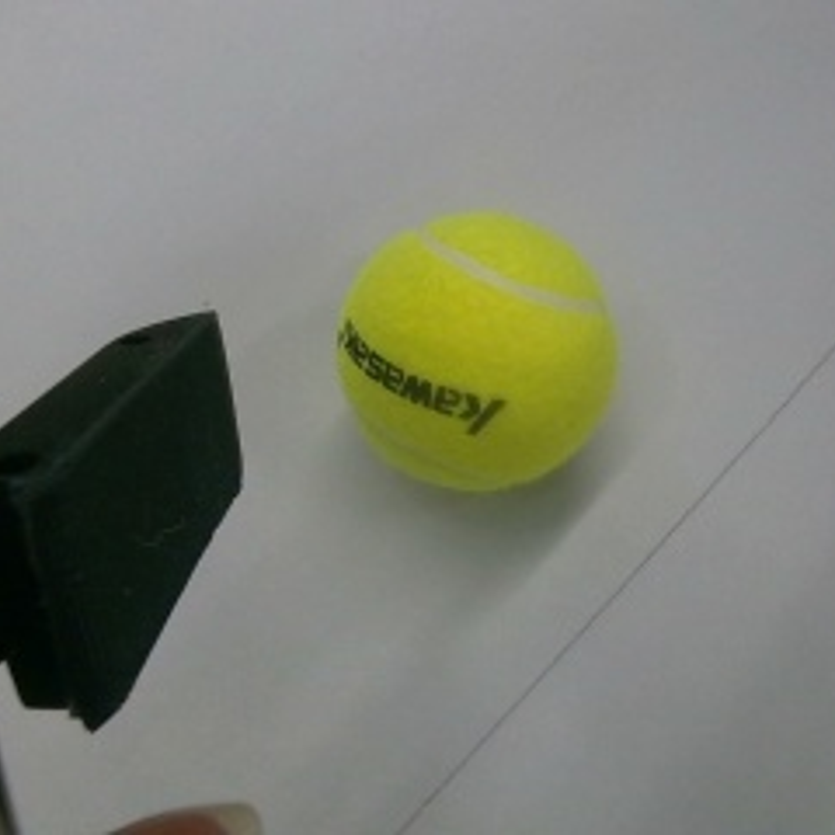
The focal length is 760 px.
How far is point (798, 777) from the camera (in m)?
0.180
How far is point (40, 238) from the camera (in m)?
0.227
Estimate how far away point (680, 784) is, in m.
0.177
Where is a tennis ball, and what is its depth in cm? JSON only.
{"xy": [478, 349], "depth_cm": 15.3}
